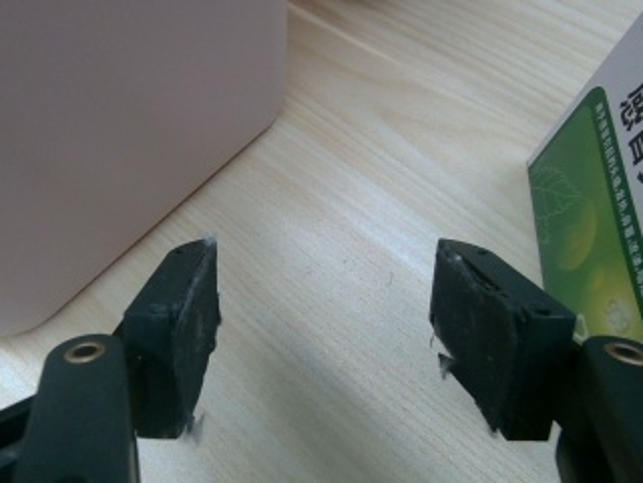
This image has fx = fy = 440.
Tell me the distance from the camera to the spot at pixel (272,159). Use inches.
6.9
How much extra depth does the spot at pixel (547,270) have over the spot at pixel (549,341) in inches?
3.4
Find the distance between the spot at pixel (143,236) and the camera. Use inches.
6.2
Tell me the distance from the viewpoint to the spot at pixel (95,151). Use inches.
4.5
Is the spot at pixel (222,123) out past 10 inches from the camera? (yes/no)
No.
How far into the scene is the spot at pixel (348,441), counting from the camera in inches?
5.2
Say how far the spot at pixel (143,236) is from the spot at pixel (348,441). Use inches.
3.9
